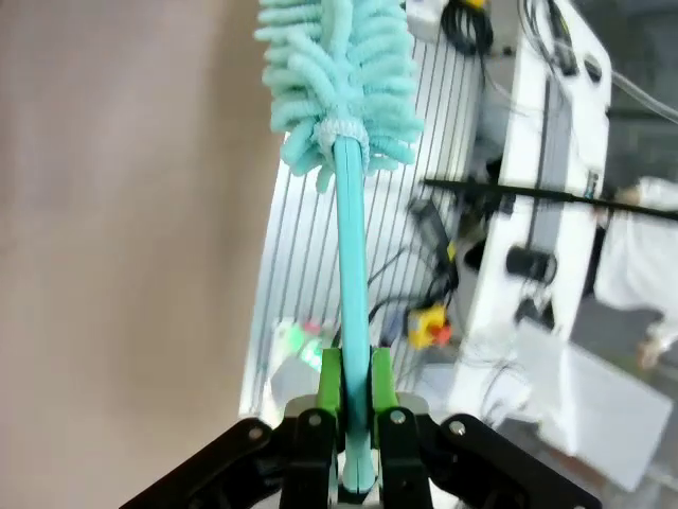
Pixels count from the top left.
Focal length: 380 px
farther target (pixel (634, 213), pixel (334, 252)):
pixel (334, 252)
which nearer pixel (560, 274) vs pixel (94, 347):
pixel (94, 347)
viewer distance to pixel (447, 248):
81.6 centimeters
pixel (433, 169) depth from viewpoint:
78.9 centimeters
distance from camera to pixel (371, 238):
74.1 centimeters
